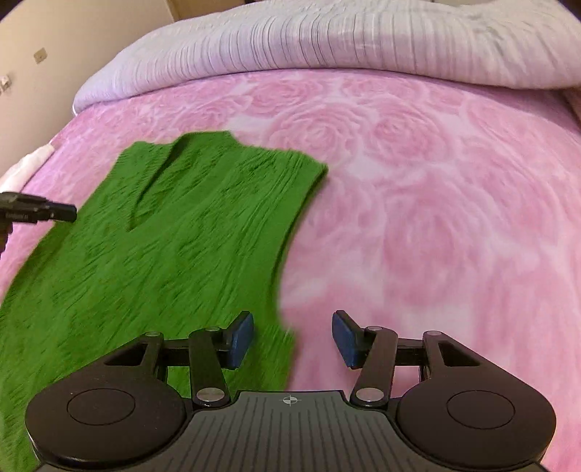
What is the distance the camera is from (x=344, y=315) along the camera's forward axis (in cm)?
12.7

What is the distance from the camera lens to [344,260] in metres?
0.195

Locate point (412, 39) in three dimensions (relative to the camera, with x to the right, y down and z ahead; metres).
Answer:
(0.180, -0.318, 0.283)

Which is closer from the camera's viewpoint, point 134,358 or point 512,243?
point 134,358

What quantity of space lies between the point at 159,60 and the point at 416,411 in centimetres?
75.3

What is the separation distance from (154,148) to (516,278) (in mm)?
422

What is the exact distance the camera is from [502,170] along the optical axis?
8.31 inches

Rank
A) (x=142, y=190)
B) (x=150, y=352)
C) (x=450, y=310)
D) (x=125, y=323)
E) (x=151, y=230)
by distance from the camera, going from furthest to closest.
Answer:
(x=142, y=190)
(x=151, y=230)
(x=125, y=323)
(x=450, y=310)
(x=150, y=352)

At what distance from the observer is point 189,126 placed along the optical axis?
1.215ft

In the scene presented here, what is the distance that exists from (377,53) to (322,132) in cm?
19.9

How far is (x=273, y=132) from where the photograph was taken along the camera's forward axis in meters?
0.310

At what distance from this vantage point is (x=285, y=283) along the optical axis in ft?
0.638

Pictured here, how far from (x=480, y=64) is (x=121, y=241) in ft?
1.702

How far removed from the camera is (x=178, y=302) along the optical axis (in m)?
0.183

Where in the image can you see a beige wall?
(47,54)

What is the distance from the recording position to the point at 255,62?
415 mm

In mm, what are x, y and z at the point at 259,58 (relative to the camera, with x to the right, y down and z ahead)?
(-59, -358, 408)

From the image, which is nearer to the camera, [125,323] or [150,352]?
[150,352]
